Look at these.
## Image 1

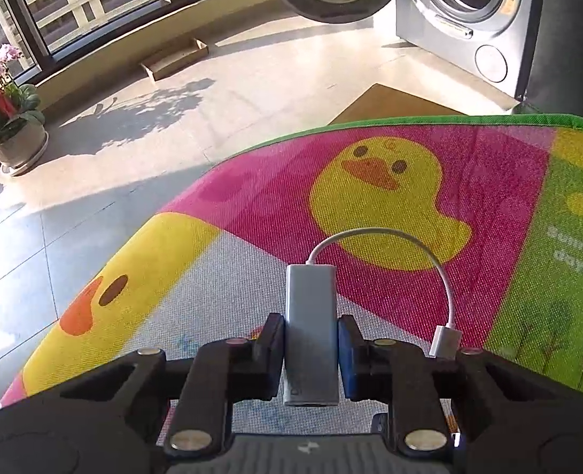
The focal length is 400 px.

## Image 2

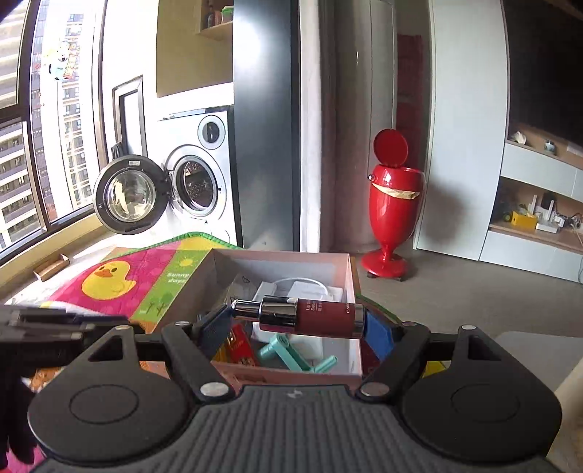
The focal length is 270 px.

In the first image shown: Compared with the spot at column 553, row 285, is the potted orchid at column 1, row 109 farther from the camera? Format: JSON {"value": true}
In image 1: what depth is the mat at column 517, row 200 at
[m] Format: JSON {"value_m": 0.266}
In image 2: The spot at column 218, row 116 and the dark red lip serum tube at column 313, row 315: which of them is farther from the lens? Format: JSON {"value": "spot at column 218, row 116"}
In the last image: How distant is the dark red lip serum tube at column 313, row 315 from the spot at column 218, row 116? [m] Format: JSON {"value_m": 1.338}
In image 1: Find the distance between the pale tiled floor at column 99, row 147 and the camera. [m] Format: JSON {"value_m": 1.381}
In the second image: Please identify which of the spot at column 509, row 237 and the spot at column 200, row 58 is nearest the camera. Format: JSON {"value": "spot at column 509, row 237"}
